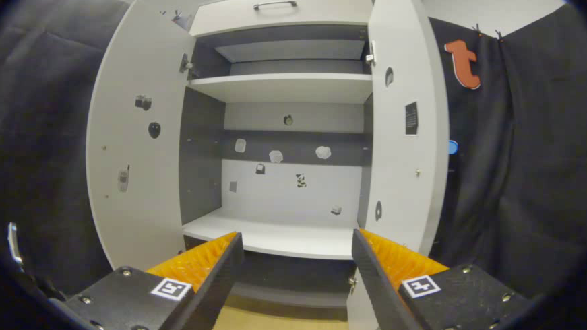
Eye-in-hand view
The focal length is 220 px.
Of the point at x=187, y=112 and the point at x=163, y=191, nearest the camera position is the point at x=163, y=191.
The distance between the camera and the point at x=391, y=252 comes out to 4.5 in.
The distance between the camera and the point at x=379, y=18 comes out to 11.6 in.
The distance from the camera to the point at x=285, y=85 is 19.9 in.
As far as I can tell, the point at x=129, y=95 is 11.5 in from the camera.
Going straight from the point at x=129, y=95 to the point at x=391, y=252 covers 17.7 in.
As the crow flies, the point at x=379, y=18 to the point at x=187, y=112 is 20.4 in.
